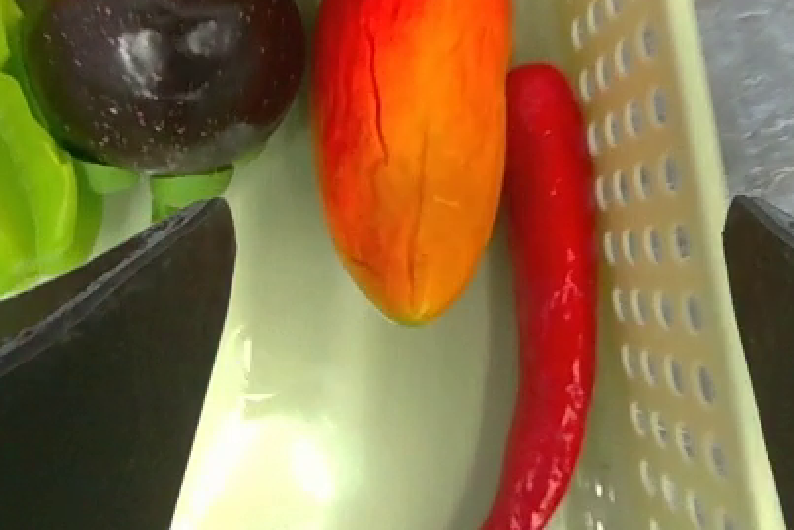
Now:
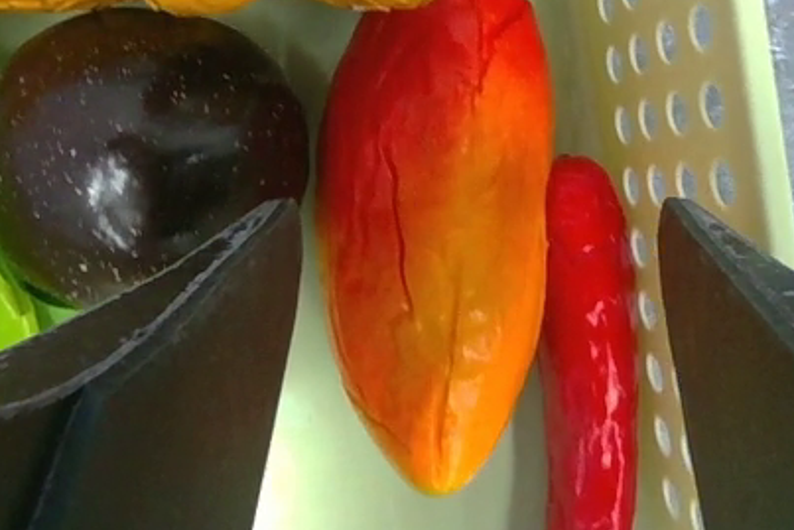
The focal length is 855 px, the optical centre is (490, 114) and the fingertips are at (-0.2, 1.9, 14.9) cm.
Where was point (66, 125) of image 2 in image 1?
out of view
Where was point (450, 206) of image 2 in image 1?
[418, 71]
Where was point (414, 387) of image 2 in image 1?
[390, 226]
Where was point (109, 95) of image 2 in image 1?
out of view
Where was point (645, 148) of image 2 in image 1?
[593, 45]
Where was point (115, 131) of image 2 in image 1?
out of view
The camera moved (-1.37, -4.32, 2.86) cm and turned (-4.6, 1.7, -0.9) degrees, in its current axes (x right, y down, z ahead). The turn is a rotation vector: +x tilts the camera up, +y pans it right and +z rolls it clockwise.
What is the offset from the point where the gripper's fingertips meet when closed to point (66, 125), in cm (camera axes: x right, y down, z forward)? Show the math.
Same point in image 1: out of view, so can't triangulate
Estimated depth ≈ 15.1 cm
Right of the camera = (x − centre x) × depth ÷ focal length = (66 − 490) × 15.1 ÷ 855 = -7.5 cm
Down from the camera = (y − centre y) × depth ÷ focal length = (125 − 114) × 15.1 ÷ 855 = 0.2 cm
From the fingertips = (right, down, depth) − fingertips = (-7.5, 0.2, 15.1) − (-0.2, 1.9, 14.9) = (-7.3, -1.7, 0.2) cm
Would the fingertips close on that exact spot? no
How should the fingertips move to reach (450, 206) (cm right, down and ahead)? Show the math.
Same point in image 1: (418, 71)
Lens distortion: small
With the camera's turn undone = (418, 71) rotated by (4.6, -1.7, 0.9) degrees = (393, 0)
Disparity in y = 0 − 206 = -206 px
Pixels from centre = 0 − 114 = -114 px
Depth = (focal length × move down − pixels from centre × move ahead) ÷ disparity = (855 × (-4.32) − (-114) × 2.86) ÷ (-206) = (-3693.6 − (-326.04)) ÷ (-206) = -3367.56 ÷ (-206) = 16.3 cm
Right of the camera = (x − centre x) × depth ÷ focal length = (450 − 490) × 16.3 ÷ 855 = -0.8 cm
Down from the camera = (y − centre y) × depth ÷ focal length = (206 − 114) × 16.3 ÷ 855 = 1.8 cm
From the fingertips = (right, down, depth) − fingertips = (-0.8, 1.8, 16.3) − (-0.2, 1.9, 14.9) = (-0.6, -0.1, 1.4) cm
Would the fingertips close on that exact spot? maybe
